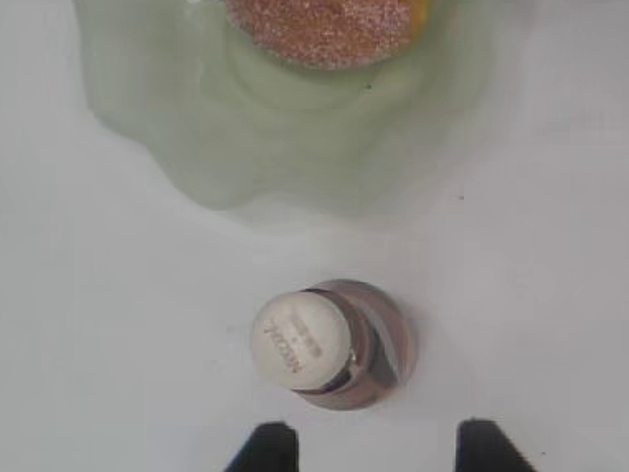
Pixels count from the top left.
Q: What distance is the spot at pixel (331, 80) from the camera at, in m? Number only.
A: 0.440
Q: How far from the spot at pixel (10, 385) is the spot at pixel (96, 197), in m? Number only.
A: 0.113
Q: Estimate, in the real 3D scene, the distance from the spot at pixel (331, 80) to the spot at pixel (319, 180). Use m. Number only.
A: 0.064
Q: Q: distance between the spot at pixel (37, 12) and the spot at pixel (420, 320), in m? Number only.
A: 0.283
Q: what depth is the spot at pixel (152, 307) at
Use m. Number only.
A: 0.446
Q: I need to know: is the spot at pixel (37, 12) nearer the camera than the spot at pixel (420, 320) is?
A: no
Q: How far is the spot at pixel (319, 180) from me, looking through this camera, in m? Number only.
A: 0.409
